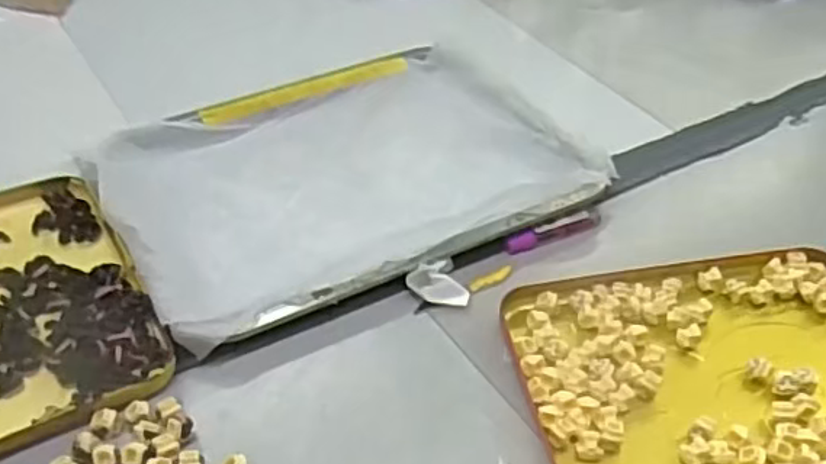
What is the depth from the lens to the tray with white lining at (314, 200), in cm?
64.3
